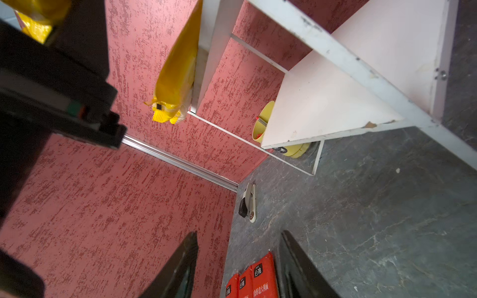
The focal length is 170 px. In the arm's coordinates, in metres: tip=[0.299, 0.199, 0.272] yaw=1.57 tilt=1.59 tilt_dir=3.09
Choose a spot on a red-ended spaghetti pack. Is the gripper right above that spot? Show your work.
Red-ended spaghetti pack: pixel (264, 280)
Where the gripper would land: below the image
Error right in the image ≈ -0.286 m
Error up in the image ≈ 0.179 m
Image right, in the arm's axes = (cos(yaw), sin(yaw)) = (cos(1.57), sin(1.57)) = (0.001, 1.000)
Image up, in the arm's axes = (-sin(yaw), cos(yaw)) = (-1.000, 0.001)
Move = error right · image right + error up · image up = -0.286 · (0.001, 1.000) + 0.179 · (-1.000, 0.001) = (-0.179, -0.286) m
Goal = tip + move = (0.299, 0.199) + (-0.179, -0.286) = (0.120, -0.087) m
Distance to move = √((-0.179)² + (-0.286)²) = 0.337 m
Lined up (within 0.02 m)? 0.337 ≥ 0.02, so no
